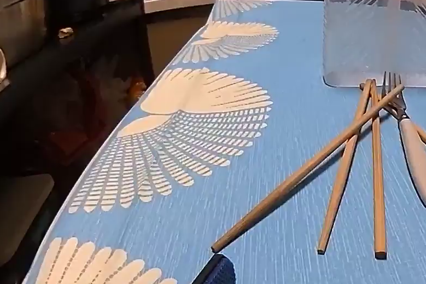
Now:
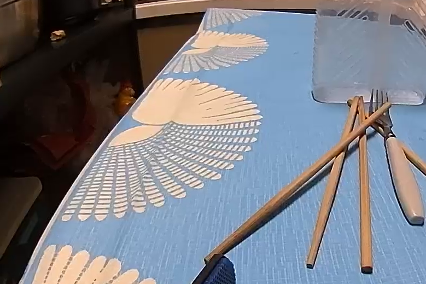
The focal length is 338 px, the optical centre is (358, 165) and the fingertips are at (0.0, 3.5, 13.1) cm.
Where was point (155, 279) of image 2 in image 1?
[160, 269]
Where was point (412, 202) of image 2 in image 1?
out of view
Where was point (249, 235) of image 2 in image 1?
[257, 221]
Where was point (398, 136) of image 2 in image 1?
[412, 118]
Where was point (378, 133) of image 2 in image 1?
[392, 116]
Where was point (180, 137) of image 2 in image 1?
[189, 125]
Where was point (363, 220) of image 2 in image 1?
[376, 204]
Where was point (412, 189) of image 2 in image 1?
out of view
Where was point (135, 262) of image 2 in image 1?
[141, 252]
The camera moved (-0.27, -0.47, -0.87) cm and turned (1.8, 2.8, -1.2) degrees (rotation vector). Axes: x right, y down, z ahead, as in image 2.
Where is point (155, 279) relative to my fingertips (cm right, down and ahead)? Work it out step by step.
Match in image 1: (160, 269)
Lens distortion: too large to triangulate
Depth ≈ 15.7 cm
Right of the camera ≈ -11.4 cm
Down from the camera ≈ 6.5 cm
Offset = (right, down, depth) − fingertips = (-11.4, 6.5, 15.7) − (0.0, 3.5, 13.1) = (-11.4, 3.0, 2.6) cm
Would the fingertips close on that exact spot? no
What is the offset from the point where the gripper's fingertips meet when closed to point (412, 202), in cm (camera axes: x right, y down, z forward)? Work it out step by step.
Match in image 1: out of view, so can't triangulate
Depth ≈ 23.1 cm
Right of the camera = (x − centre x) × depth / focal length = (412 − 358) × 23.1 / 338 = 3.7 cm
Down from the camera = (y − centre y) × depth / focal length = (202 − 165) × 23.1 / 338 = 2.5 cm
Offset = (right, down, depth) − fingertips = (3.7, 2.5, 23.1) − (0.0, 3.5, 13.1) = (3.7, -1.0, 10.0) cm
Would the fingertips close on that exact spot? no
